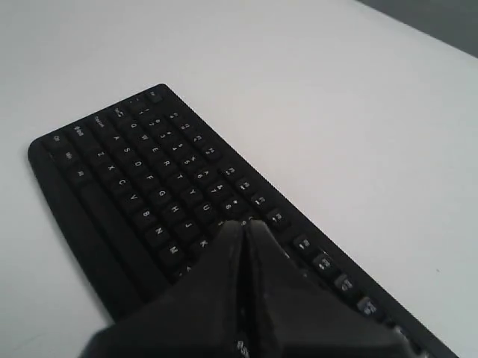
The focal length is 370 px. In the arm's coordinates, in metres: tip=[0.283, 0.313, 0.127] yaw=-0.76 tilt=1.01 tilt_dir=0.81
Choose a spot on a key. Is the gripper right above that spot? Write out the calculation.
Key: at (187, 231)
Going straight down, the gripper lands at: (235, 354)
Gap right in the picture ≈ -0.036 m
Gap up in the picture ≈ 0.076 m
Picture right, in the arm's axes = (cos(yaw), sin(yaw)) = (cos(-0.76), sin(-0.76)) = (0.725, -0.689)
Picture up, in the arm's axes = (-sin(yaw), cos(yaw)) = (0.689, 0.725)
Move = gap right × picture right + gap up × picture up = -0.036 × (0.725, -0.689) + 0.076 × (0.689, 0.725) = (0.026, 0.080) m
Goal = tip + move = (0.283, 0.313) + (0.026, 0.080) = (0.309, 0.393) m
Distance to move = √(0.026² + 0.080²) = 0.084 m
Lined up (within 0.02 m)? 0.084 ≥ 0.02, so no
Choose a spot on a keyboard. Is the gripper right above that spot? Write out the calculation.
Keyboard: at (142, 184)
Going straight down, the gripper lands at: (235, 354)
Gap right in the picture ≈ -0.075 m
Gap up in the picture ≈ 0.116 m
Picture right, in the arm's axes = (cos(yaw), sin(yaw)) = (cos(-0.76), sin(-0.76)) = (0.725, -0.689)
Picture up, in the arm's axes = (-sin(yaw), cos(yaw)) = (0.689, 0.725)
Move = gap right × picture right + gap up × picture up = -0.075 × (0.725, -0.689) + 0.116 × (0.689, 0.725) = (0.026, 0.136) m
Goal = tip + move = (0.283, 0.313) + (0.026, 0.136) = (0.309, 0.449) m
Distance to move = √(0.026² + 0.136²) = 0.138 m
Lined up (within 0.02 m)? 0.138 ≥ 0.02, so no
